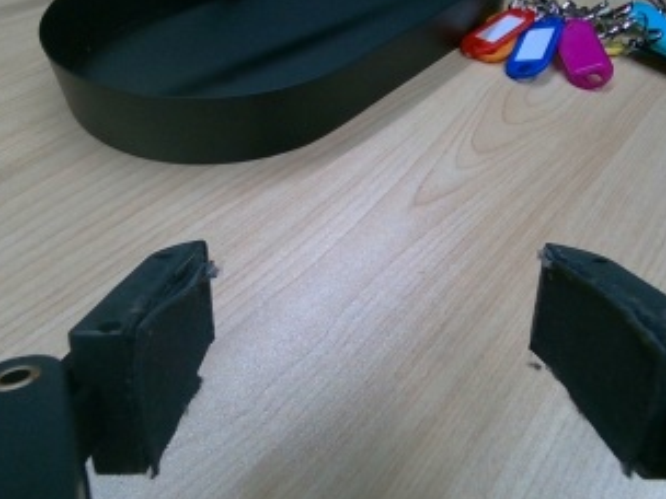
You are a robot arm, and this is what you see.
Pixel (408, 257) further away than pixel (426, 141)? Return JSON.
=> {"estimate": false}
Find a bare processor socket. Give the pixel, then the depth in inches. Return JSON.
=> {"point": null, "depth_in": null}
What's the depth to the tray located at (191, 125) in inches? Return JSON.
=> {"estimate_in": 7.2}
Can you tell how far pixel (579, 480) is from the camera in inches? Return JSON.
=> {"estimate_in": 4.9}
Checking: how far is the tags located at (564, 44) from my camera right now in inches? Return JSON.
=> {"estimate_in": 10.3}
